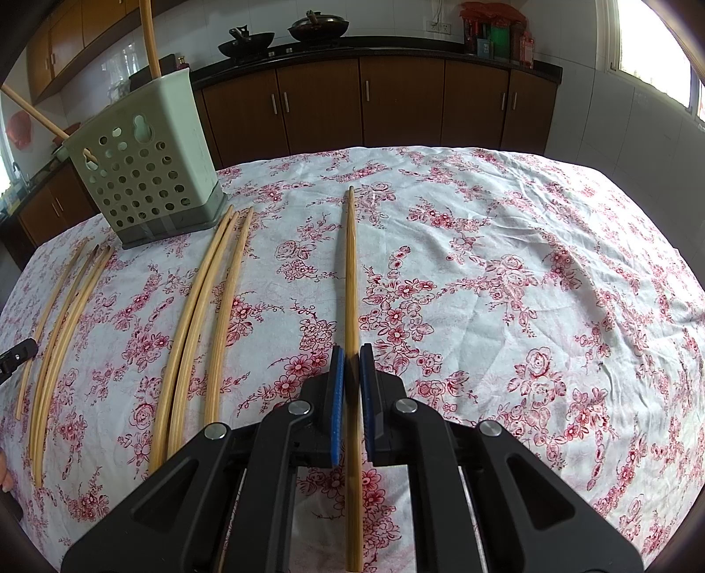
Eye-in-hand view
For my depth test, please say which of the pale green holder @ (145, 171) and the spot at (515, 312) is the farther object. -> pale green holder @ (145, 171)
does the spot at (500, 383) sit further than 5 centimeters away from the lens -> yep
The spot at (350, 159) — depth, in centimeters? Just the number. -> 28
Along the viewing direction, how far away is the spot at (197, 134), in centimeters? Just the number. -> 18
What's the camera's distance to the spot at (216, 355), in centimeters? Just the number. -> 13
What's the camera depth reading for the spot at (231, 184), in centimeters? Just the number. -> 27
